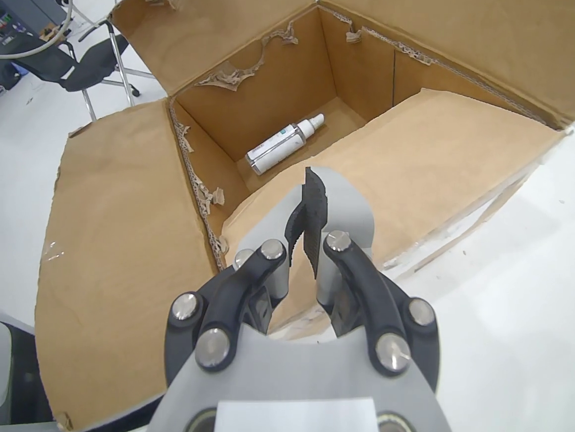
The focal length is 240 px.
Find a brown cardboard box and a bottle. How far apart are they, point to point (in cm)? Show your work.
Brown cardboard box: pixel (523, 25), depth ≈ 14.3 cm
Bottle: pixel (291, 138), depth ≈ 38.7 cm
Gap across the image ≈ 17.4 cm
Depth gap = 38.7 - 14.3 = 24.4 cm
Distance = sqrt(gap across the image^2 + depth gap^2) = sqrt(17.4^2 + 24.4^2) = 30.0 cm
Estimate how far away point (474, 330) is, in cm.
22.1
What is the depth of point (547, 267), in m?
0.224
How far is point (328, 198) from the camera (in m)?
0.097
